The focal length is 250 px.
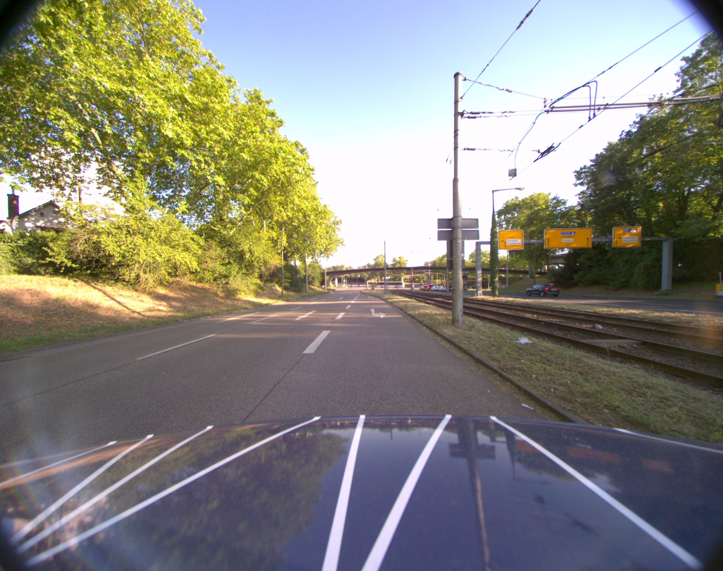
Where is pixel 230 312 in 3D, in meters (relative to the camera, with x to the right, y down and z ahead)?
(-8.98, 1.62, 17.19)

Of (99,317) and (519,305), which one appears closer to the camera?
(99,317)

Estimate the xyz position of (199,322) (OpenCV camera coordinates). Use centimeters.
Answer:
(-875, 181, 1363)

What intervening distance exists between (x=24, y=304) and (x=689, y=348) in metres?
22.2

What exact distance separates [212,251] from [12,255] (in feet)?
38.7

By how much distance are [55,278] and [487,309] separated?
24442 mm

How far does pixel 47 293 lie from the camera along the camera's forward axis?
38.5 ft

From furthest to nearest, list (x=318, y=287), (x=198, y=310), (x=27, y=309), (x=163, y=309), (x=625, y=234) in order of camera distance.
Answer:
(x=318, y=287)
(x=625, y=234)
(x=198, y=310)
(x=163, y=309)
(x=27, y=309)

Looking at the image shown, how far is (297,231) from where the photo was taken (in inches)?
1809

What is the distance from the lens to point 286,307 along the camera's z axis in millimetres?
21193

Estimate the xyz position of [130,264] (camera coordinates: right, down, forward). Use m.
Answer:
(-12.07, -1.23, 13.19)

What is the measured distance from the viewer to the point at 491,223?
2335 cm

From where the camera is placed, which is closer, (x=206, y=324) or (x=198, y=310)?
(x=206, y=324)

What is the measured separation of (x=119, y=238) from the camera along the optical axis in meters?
14.0

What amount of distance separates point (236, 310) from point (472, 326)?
15.8m

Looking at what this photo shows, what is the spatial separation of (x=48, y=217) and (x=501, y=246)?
41472 mm

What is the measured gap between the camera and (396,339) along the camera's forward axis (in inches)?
305

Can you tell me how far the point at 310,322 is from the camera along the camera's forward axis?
11.9 m

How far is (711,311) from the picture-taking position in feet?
44.8

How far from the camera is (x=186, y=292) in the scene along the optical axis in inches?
791

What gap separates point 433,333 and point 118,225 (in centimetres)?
1696

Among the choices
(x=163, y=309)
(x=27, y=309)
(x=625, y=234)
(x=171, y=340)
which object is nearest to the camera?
(x=171, y=340)
